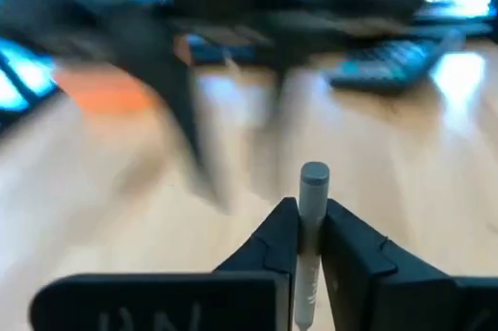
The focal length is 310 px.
Quick sanity check: is the grey pen at 311,205 closer than 2 in to the end effector tips?

Yes.

